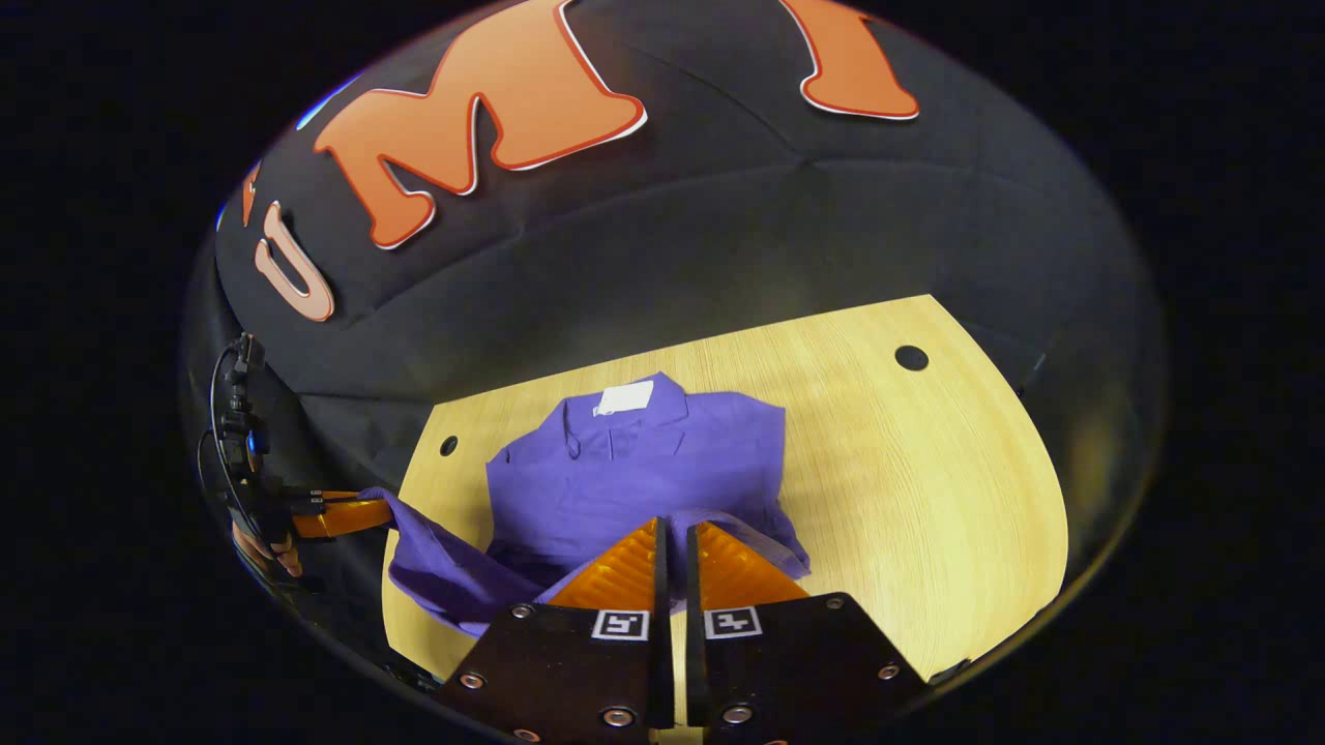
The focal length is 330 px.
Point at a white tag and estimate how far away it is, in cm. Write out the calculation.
Location: (623, 396)
Opposite edges: (599, 402), (651, 393)
Span in pixels = √((651 - 599)² + (402 - 393)²) = 53 px
True span ≈ 8.2 cm
Distance = focal length × true span / span in pixels = 330 × 8.2 / 53 = 51.1 cm
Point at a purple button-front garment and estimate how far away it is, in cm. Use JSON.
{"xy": [678, 458], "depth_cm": 39.0}
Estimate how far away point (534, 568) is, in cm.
31.9
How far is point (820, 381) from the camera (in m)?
0.425
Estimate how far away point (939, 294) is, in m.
0.435
